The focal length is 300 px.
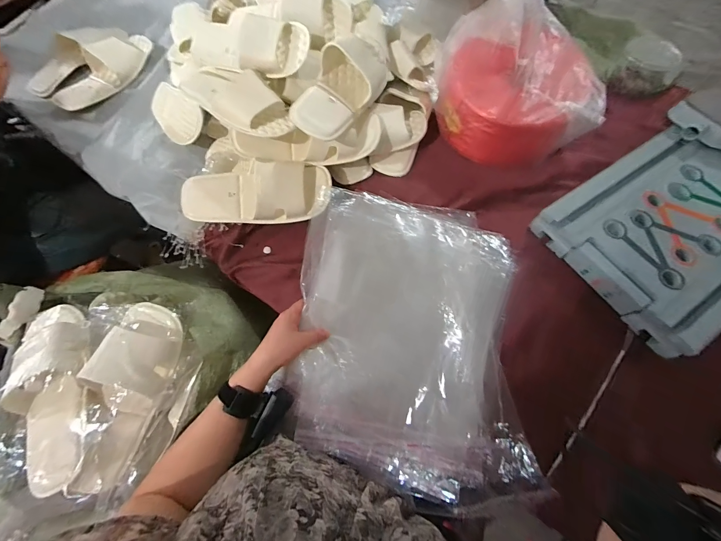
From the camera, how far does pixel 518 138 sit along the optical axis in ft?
1.94

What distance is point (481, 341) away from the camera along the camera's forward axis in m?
0.50

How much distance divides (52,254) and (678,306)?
1349mm

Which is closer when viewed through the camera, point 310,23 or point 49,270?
point 310,23

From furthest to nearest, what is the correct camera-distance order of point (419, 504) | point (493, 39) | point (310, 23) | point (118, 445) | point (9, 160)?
point (9, 160)
point (310, 23)
point (493, 39)
point (118, 445)
point (419, 504)

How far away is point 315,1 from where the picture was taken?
0.60m

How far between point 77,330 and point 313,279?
39.5 cm

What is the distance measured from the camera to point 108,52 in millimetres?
782

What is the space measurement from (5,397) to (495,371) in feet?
2.42

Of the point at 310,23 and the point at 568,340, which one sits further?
the point at 310,23

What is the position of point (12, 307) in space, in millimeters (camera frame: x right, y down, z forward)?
(-624, 66, 545)

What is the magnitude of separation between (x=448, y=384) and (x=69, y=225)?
100.8 cm

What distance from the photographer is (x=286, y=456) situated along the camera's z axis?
0.36 metres

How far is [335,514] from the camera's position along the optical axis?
0.29 m

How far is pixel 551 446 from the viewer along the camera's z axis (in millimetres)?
473

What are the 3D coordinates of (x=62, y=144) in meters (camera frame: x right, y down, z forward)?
(-0.692, -0.292, 0.707)

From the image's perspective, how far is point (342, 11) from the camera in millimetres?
632

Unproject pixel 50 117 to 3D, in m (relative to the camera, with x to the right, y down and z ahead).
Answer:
(-0.734, -0.363, 0.720)

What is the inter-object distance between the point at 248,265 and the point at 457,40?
0.57m

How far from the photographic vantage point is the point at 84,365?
0.47m

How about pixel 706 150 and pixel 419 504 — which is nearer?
pixel 419 504

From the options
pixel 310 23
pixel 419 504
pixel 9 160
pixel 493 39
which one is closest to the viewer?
pixel 419 504

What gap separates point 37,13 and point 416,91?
1.20 metres
